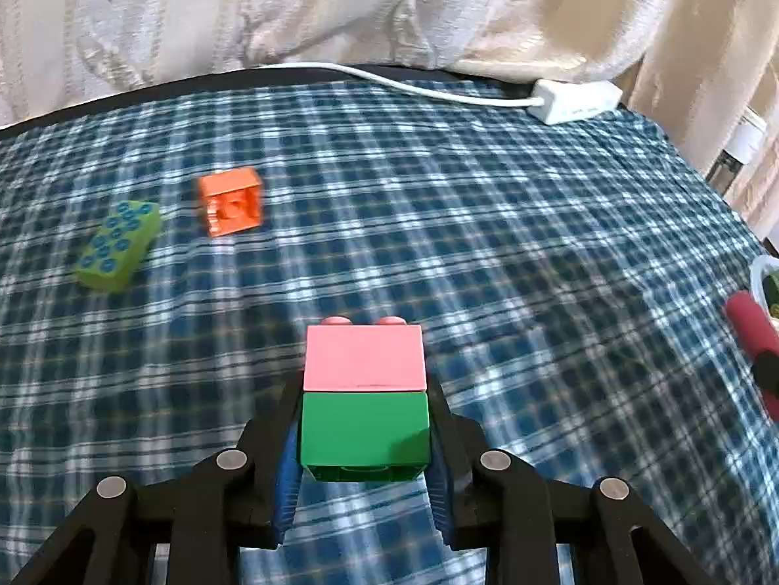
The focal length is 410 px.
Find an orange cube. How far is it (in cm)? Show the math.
Position in the image: (231, 202)
Opposite edges: (203, 208), (262, 194)
Span in pixels = sqrt((262 - 203)**2 + (208 - 194)**2) = 61 px
True span ~ 3.4 cm
Distance from the camera = focal length * true span / span in pixels = 410 * 3.4 / 61 = 22.9 cm
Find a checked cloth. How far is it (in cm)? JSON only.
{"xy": [490, 240], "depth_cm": 24.9}
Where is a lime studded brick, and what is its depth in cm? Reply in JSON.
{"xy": [117, 254], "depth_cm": 19.1}
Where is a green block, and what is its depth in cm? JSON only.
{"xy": [366, 436], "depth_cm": 9.1}
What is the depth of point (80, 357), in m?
0.16
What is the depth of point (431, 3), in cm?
31.5
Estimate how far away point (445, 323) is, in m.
0.20
